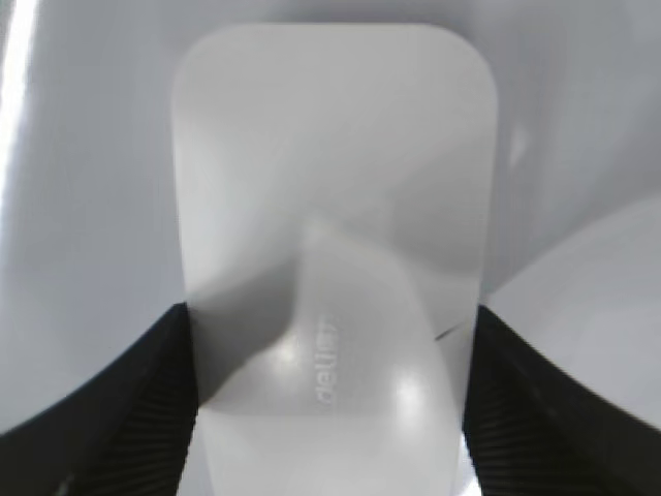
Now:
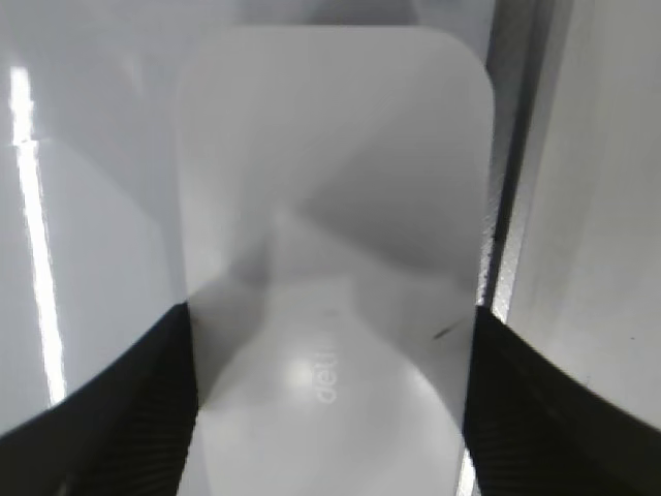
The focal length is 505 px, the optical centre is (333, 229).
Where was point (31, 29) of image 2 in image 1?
out of view
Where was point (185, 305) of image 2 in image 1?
on the gripper
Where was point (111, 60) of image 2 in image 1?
out of view
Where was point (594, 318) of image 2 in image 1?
out of view
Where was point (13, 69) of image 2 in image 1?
out of view
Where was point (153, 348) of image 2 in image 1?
on the gripper
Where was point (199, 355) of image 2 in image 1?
moved
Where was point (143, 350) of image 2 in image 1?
on the gripper
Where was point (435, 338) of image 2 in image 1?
moved
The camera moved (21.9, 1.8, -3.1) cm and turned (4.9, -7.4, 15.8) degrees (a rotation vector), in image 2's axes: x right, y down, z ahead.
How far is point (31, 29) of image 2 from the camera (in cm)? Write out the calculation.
In image 1: out of view, so can't triangulate
Estimated depth ≈ 14.1 cm
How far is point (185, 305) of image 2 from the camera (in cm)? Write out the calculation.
In image 1: it moves with the camera, so can't triangulate
Estimated depth ≈ 11.1 cm
